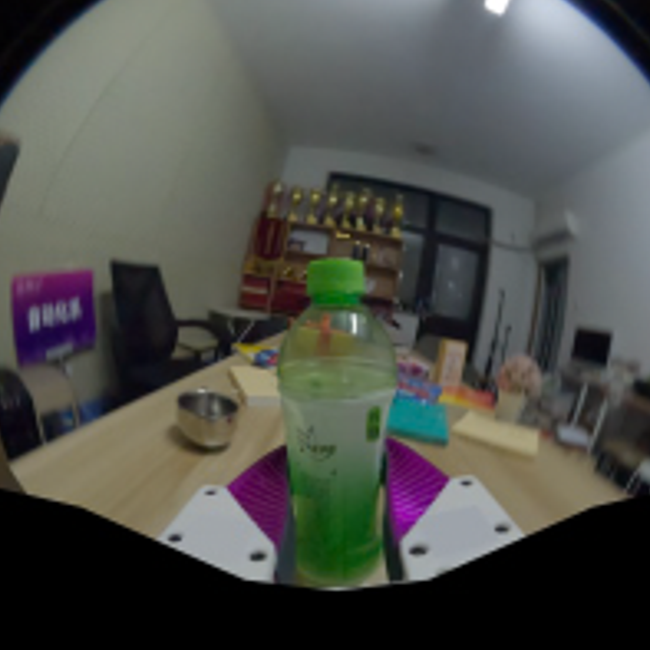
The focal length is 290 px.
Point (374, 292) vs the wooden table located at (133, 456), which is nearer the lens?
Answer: The wooden table located at (133, 456)
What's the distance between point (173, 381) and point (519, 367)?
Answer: 1.36 metres
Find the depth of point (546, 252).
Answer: 2.93 metres
